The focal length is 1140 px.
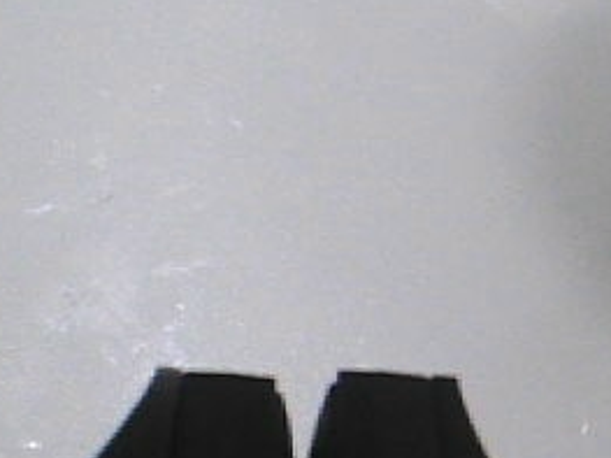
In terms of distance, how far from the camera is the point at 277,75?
447 mm

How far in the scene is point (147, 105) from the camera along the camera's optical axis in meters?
0.428

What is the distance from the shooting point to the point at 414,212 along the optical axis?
407 mm

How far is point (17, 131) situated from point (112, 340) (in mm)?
99

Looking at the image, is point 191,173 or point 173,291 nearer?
point 173,291

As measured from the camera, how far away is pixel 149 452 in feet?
0.325

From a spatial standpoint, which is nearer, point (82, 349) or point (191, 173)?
point (82, 349)

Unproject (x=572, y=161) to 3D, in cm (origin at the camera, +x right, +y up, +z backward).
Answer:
(10.1, 2.6, -43.1)

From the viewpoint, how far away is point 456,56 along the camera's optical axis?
0.464 m

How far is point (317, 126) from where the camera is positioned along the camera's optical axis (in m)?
0.430

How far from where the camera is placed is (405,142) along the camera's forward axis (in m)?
0.429

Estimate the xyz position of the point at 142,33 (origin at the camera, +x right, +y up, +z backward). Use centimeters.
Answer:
(-6.5, 7.8, -45.4)

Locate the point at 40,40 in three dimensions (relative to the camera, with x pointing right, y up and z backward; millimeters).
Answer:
(-104, 74, -446)

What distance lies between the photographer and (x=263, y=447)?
103 mm

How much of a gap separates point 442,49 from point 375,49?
0.028 meters

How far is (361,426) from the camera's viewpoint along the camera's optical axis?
4.15 inches

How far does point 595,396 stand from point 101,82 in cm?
21.4

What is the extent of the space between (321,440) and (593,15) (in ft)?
1.364

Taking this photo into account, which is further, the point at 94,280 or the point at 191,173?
the point at 191,173

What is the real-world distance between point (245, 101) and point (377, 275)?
0.308 feet

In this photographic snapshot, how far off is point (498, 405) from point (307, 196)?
10.2cm
